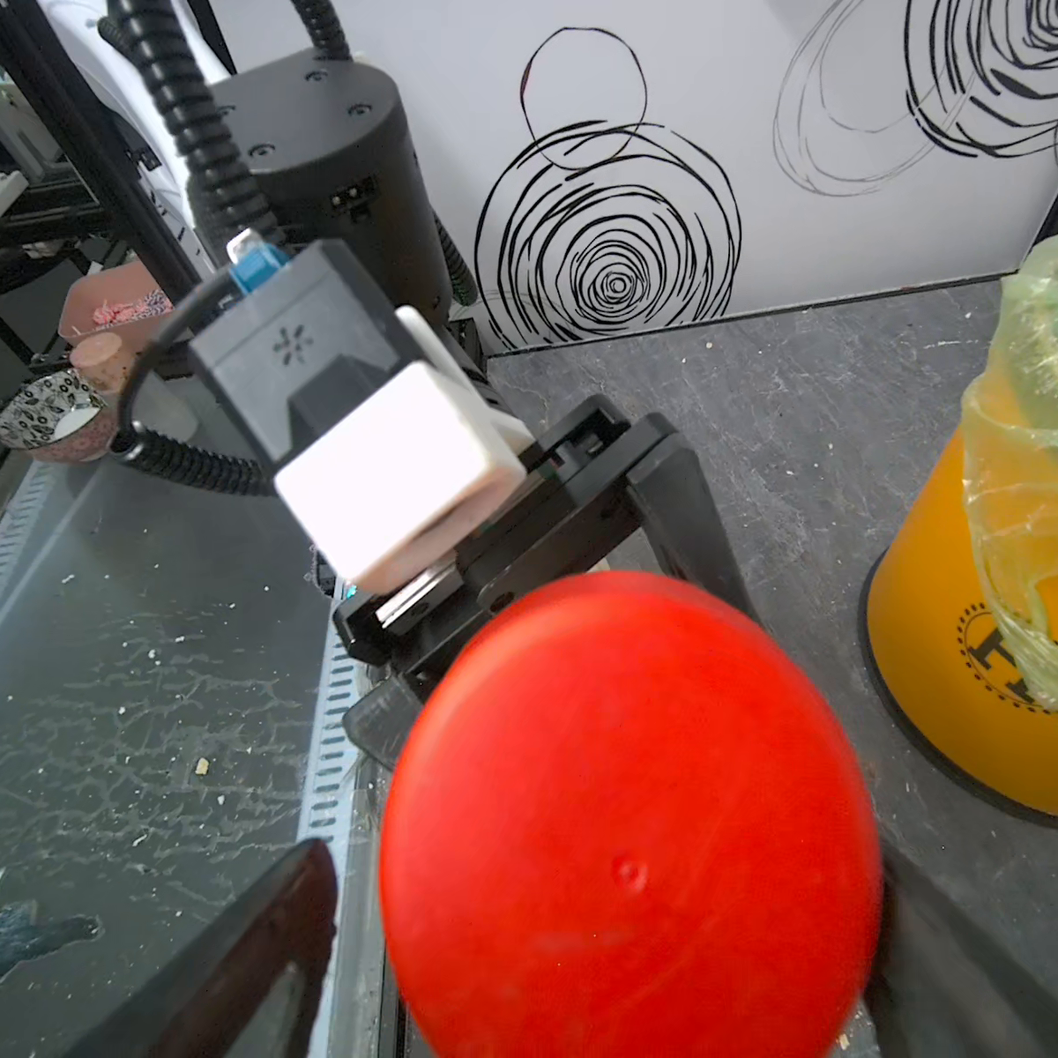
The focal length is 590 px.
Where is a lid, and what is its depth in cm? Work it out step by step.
Position in the image: (629, 816)
Endpoints: (384, 814), (872, 814)
Apparent span = 872 - 384 = 488 px
True span: about 6.1 cm
Distance = focal length * true span / apparent span = 590 * 6.1 / 488 = 7.4 cm
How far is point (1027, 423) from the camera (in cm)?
24.9
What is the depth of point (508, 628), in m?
0.077
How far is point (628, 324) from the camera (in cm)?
76.7
